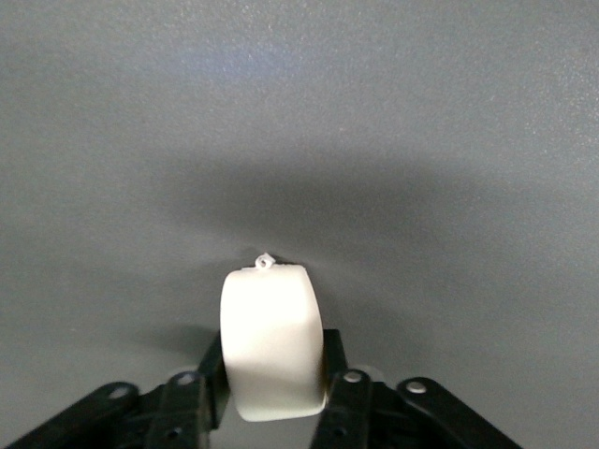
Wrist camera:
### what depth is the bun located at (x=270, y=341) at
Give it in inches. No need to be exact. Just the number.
5

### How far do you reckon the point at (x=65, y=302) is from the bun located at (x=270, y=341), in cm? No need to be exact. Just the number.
10

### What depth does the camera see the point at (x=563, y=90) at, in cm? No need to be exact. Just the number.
13

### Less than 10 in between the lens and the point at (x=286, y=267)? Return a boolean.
true

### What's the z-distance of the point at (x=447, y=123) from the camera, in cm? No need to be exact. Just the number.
14

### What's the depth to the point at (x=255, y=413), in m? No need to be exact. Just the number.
0.14

